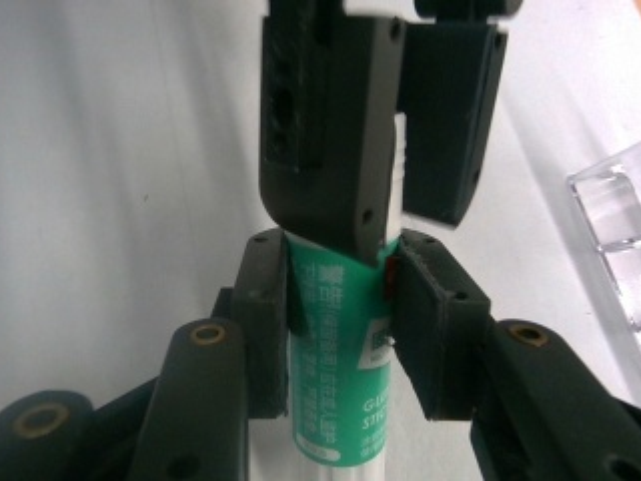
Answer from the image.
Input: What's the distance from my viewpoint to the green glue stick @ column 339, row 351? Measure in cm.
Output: 9.0
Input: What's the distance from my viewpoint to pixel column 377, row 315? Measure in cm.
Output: 9.0
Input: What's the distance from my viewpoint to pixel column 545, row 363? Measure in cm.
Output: 6.4
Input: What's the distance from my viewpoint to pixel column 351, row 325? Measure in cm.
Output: 8.9
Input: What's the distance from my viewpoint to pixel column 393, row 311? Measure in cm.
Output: 9.3
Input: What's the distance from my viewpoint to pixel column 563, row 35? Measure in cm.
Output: 30.1
